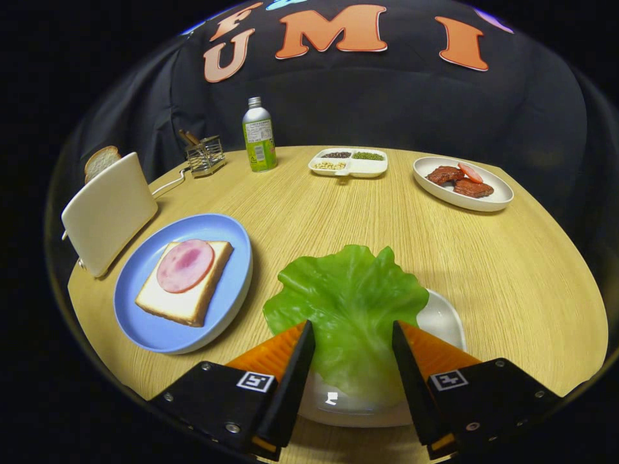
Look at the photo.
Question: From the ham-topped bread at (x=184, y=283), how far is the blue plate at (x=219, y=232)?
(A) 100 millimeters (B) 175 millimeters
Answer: (A) 100 millimeters

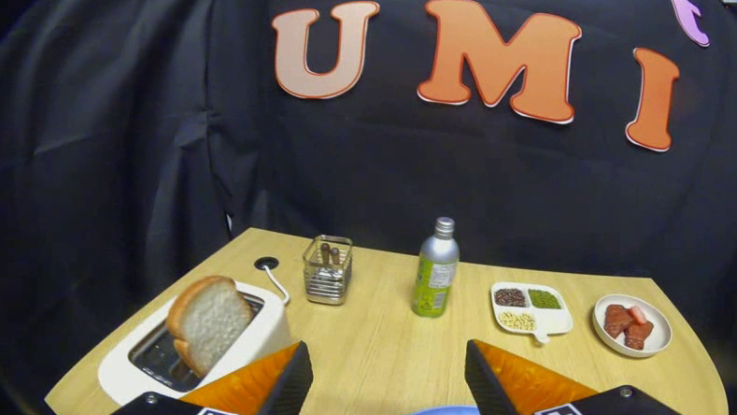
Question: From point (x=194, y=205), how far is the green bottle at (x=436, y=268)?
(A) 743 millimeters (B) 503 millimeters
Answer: (A) 743 millimeters

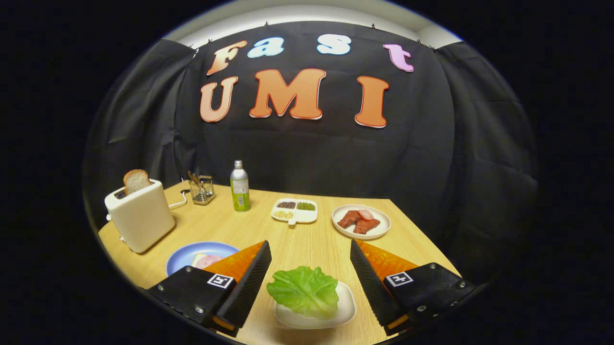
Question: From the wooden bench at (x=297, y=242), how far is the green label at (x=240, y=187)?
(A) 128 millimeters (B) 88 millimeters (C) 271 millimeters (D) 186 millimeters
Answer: (C) 271 millimeters

